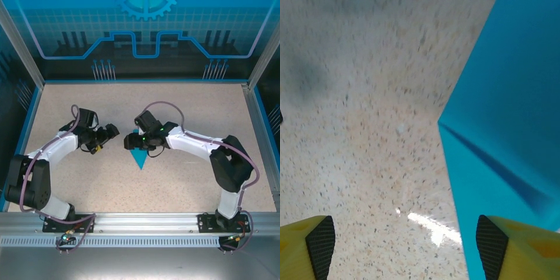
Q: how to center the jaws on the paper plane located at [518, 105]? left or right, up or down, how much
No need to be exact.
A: 0.07 m right, 0.03 m up.
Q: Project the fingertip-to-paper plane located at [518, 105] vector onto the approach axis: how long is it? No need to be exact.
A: About 0.07 m.
